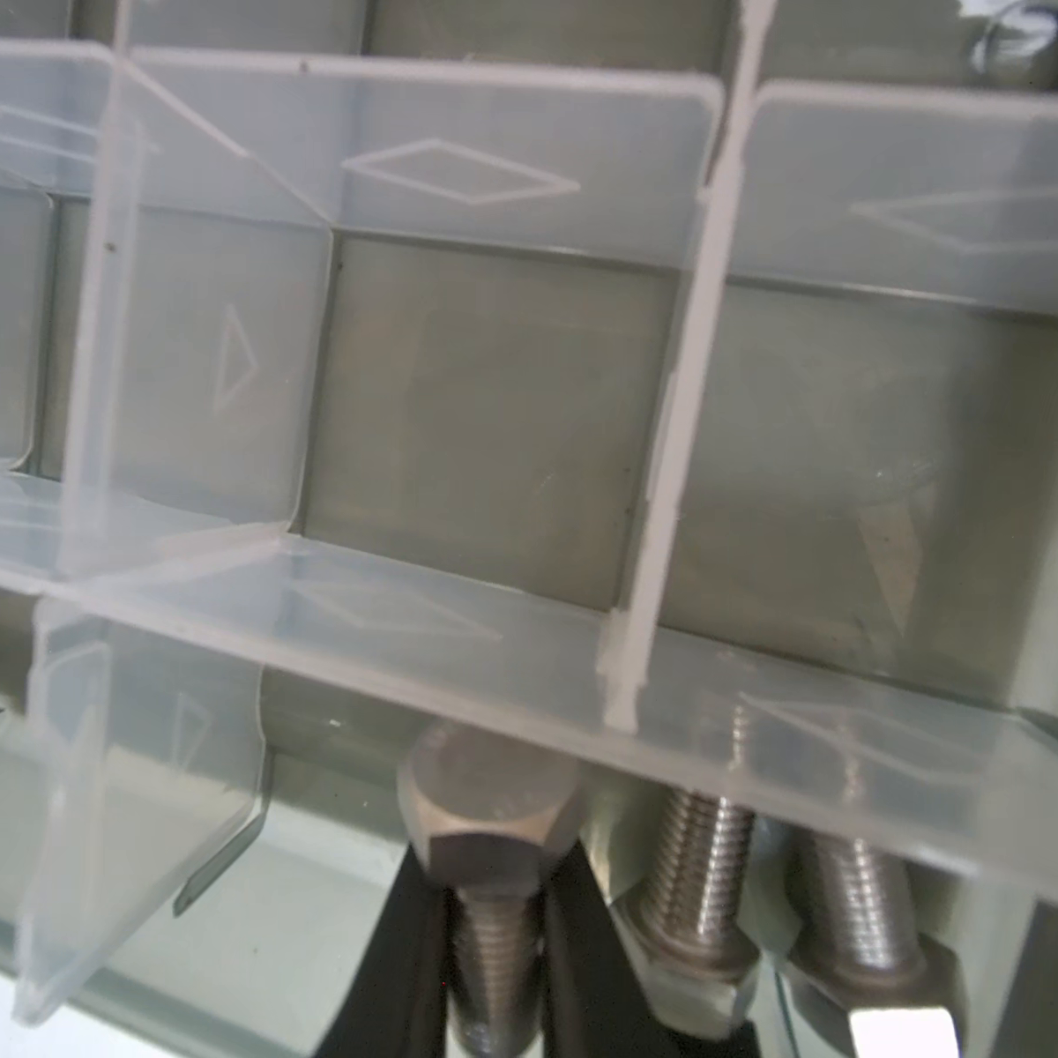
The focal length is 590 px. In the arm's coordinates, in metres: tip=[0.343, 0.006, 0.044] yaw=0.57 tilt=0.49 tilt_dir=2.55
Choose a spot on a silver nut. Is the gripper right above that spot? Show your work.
Silver nut: at (701, 994)
Spot straight below the gripper: (488, 853)
Offset right in the image ≈ 0.034 m
Offset up in the image ≈ -0.022 m
Image right, in the arm's axes = (cos(yaw), sin(yaw)) = (cos(0.57), sin(0.57)) = (0.842, 0.540)
Image up, in the arm's axes = (-sin(yaw), cos(yaw)) = (-0.540, 0.842)
Move = offset right * image right + offset up * image up = 0.034 * (0.842, 0.540) + (-0.022) * (-0.540, 0.842) = (0.041, 0.000) m
Target = tip + move = (0.343, 0.006) + (0.041, 0.000) = (0.384, 0.006) m
Length of the move = sqrt(0.041^2 + 0.000^2) = 0.041 m
Lined up (within 0.02 m)? 0.041 >= 0.02, so no
